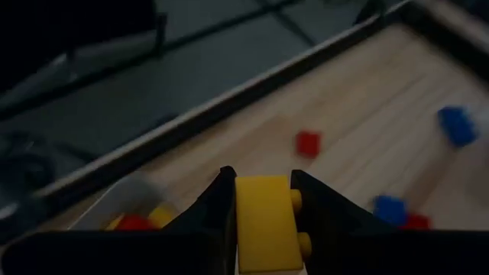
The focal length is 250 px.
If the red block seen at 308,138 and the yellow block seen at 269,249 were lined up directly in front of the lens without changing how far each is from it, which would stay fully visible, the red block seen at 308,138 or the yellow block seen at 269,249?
The yellow block.
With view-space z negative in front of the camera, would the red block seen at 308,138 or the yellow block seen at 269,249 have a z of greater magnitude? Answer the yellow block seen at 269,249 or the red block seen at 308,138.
The red block.
